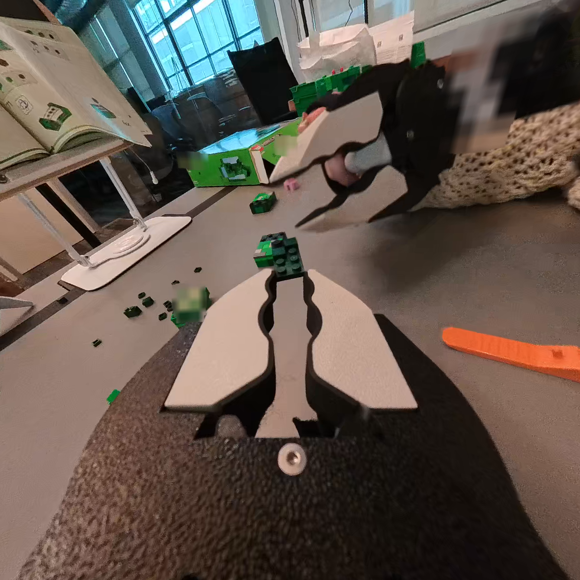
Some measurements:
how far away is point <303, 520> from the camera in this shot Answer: 4.2 cm
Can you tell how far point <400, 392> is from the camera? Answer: 6.7 cm
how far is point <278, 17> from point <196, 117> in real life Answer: 172.1 cm
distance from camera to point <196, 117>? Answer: 334.2 cm
